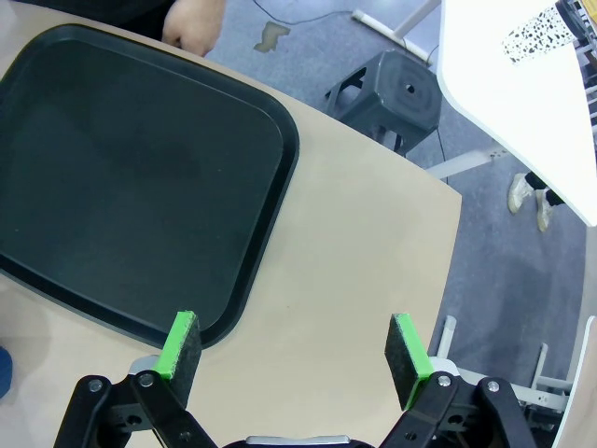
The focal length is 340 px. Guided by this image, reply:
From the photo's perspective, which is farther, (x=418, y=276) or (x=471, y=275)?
(x=471, y=275)

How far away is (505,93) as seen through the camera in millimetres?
503

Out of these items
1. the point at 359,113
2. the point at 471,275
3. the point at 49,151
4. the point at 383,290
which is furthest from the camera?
the point at 471,275

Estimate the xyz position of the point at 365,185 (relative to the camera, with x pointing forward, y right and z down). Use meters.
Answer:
(0.375, 0.074, -0.051)

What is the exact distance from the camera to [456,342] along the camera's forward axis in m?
1.40

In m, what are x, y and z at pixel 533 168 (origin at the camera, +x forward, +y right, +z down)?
(0.515, 0.434, -0.115)

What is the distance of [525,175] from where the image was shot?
172.4 centimetres

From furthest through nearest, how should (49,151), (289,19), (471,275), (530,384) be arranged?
(530,384) → (471,275) → (289,19) → (49,151)

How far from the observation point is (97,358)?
0.27m

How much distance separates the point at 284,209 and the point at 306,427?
23.5 centimetres

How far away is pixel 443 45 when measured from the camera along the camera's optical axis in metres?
0.47

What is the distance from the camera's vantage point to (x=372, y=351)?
35.7 cm

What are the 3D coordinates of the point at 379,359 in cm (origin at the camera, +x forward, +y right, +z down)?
(35.8, 9.1, 14.7)

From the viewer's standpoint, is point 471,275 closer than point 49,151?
No

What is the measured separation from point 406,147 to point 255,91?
899 millimetres

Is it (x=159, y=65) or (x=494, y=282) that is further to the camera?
(x=494, y=282)

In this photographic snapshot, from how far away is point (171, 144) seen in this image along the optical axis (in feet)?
1.00

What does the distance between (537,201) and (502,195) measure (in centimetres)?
40.3

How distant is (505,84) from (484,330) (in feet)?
4.43

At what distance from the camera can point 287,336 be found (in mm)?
328

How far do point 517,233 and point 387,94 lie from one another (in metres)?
1.24

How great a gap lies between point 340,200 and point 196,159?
6.21 inches

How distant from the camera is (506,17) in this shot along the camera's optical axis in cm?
55.3
